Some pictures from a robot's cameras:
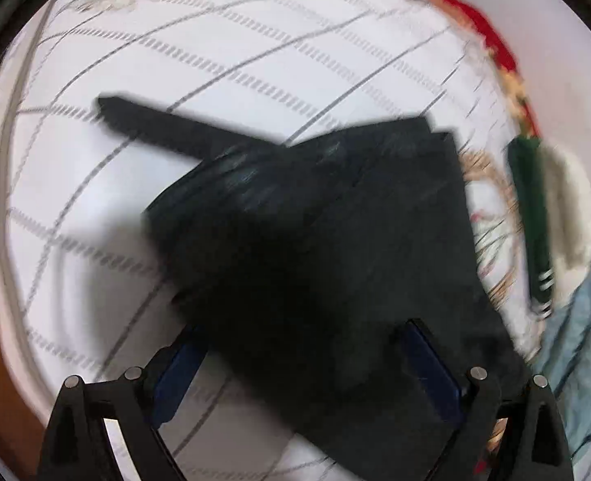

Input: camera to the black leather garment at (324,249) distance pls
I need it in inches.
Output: 5.2 inches
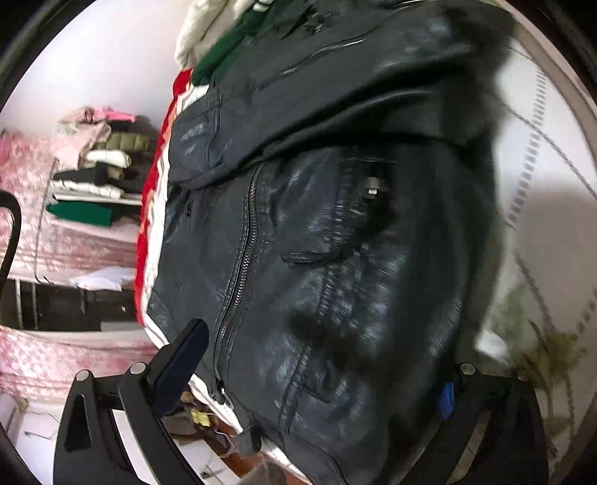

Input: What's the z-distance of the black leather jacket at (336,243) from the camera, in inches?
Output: 4.4 inches
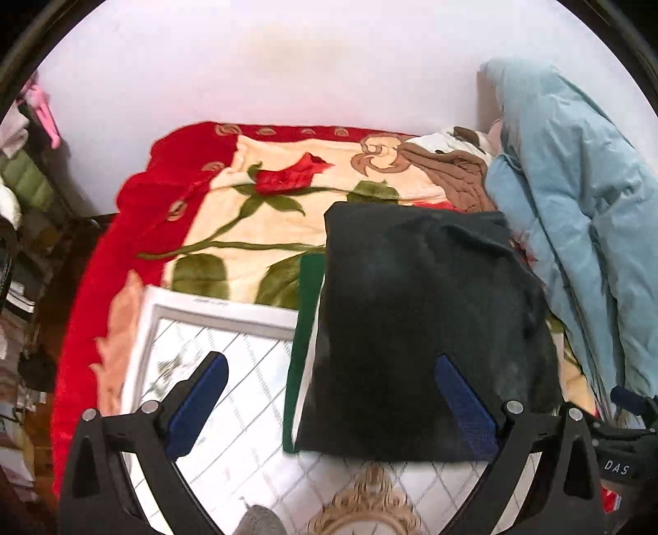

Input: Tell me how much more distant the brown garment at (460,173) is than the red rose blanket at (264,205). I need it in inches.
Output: 5.7 inches
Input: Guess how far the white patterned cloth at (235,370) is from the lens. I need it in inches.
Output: 12.6 inches
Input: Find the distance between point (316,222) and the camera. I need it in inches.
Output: 18.4 inches
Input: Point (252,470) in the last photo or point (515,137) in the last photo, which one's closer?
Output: point (252,470) in the last photo
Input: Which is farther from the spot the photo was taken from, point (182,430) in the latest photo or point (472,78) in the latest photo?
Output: point (472,78) in the latest photo
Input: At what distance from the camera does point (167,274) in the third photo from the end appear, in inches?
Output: 4.5 inches
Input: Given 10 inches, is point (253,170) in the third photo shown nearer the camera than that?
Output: no
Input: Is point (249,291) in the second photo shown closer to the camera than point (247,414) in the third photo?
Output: yes
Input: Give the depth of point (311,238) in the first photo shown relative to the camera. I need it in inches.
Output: 5.2 inches
